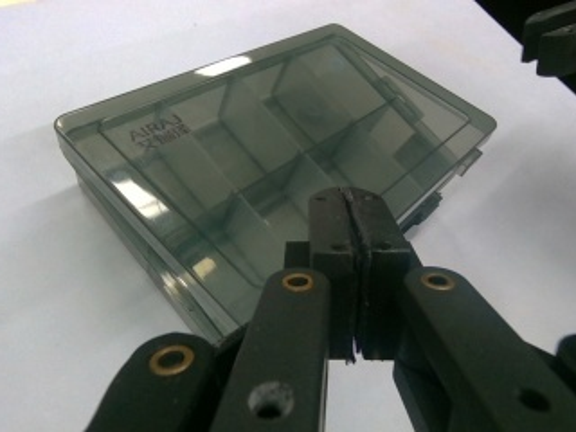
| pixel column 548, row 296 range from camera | 28.6 cm |
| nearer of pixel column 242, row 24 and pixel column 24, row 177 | pixel column 24, row 177 |
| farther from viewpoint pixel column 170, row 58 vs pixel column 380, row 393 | pixel column 170, row 58 |
